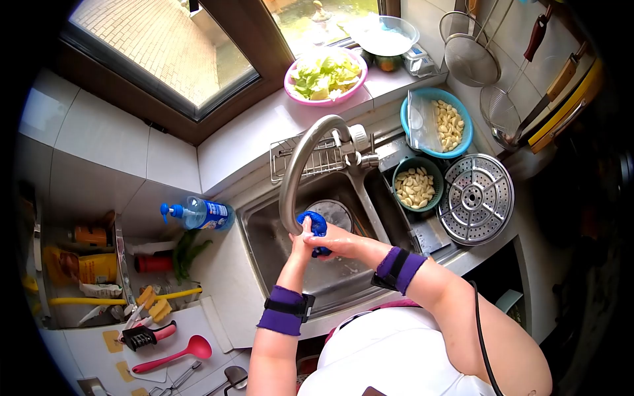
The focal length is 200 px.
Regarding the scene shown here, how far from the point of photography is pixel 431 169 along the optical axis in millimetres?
586

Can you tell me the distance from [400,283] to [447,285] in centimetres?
9.5

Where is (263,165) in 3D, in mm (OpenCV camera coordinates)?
(-182, -108, 593)

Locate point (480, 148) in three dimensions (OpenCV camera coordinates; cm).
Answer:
(47.8, -16.2, 46.5)

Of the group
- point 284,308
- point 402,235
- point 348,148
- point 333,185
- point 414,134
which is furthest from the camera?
point 333,185

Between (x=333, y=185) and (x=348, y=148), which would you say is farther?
(x=333, y=185)

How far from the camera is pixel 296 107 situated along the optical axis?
0.56 m

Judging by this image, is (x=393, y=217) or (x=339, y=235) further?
(x=393, y=217)

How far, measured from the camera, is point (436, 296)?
0.29 meters

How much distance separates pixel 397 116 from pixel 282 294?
1.930 feet

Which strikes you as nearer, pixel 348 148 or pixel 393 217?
pixel 348 148

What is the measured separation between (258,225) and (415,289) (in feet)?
1.84

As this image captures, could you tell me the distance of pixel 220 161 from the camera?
59.8 centimetres

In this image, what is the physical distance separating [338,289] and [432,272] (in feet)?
1.54

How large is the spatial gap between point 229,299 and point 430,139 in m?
0.84

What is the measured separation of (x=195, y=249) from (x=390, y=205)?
803 mm

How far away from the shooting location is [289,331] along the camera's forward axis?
333mm

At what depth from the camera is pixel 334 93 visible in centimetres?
43.6

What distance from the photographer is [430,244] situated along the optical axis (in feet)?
1.71

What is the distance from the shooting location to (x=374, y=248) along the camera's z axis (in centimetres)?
39.5

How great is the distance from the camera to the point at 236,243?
25.24 inches

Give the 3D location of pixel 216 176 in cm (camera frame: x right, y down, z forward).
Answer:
(-34.6, -7.9, 59.0)

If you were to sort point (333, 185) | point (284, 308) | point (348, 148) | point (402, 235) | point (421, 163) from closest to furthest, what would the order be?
1. point (284, 308)
2. point (348, 148)
3. point (421, 163)
4. point (402, 235)
5. point (333, 185)
